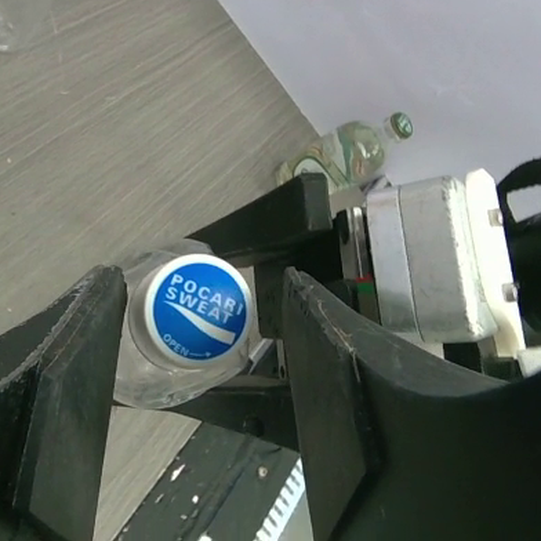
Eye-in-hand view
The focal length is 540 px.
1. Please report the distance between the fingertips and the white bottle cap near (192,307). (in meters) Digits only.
0.012
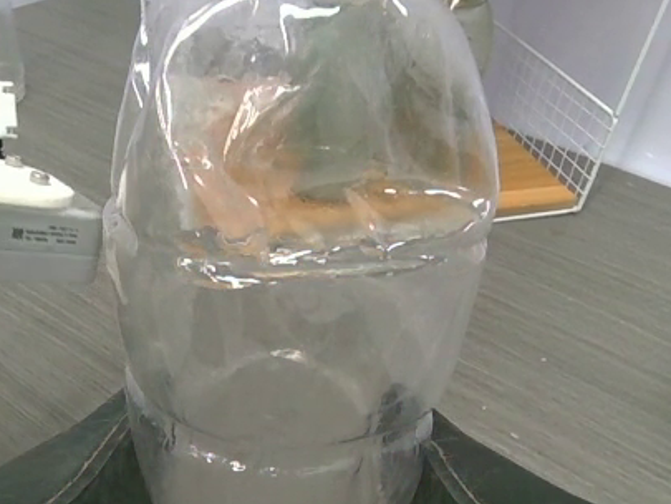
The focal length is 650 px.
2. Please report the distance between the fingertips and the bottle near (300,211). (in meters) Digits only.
0.070
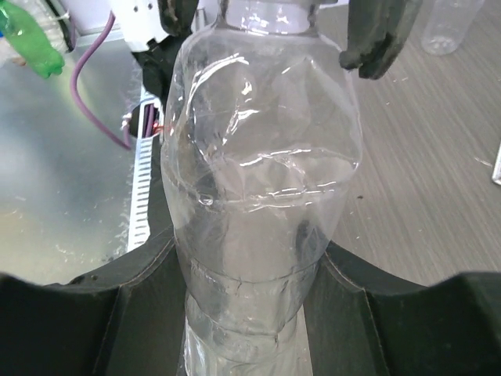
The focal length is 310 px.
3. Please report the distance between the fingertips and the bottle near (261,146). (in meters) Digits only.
0.076
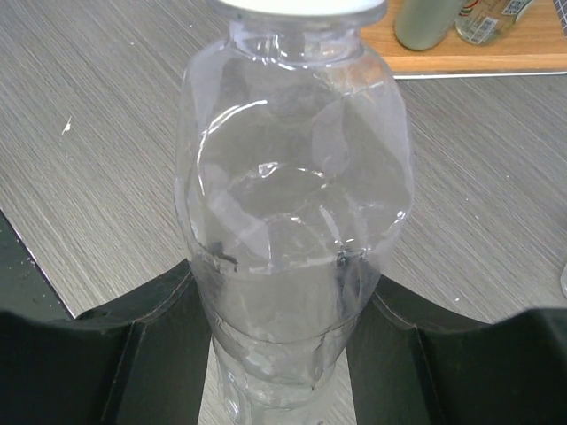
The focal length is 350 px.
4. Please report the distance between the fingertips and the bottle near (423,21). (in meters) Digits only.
0.348
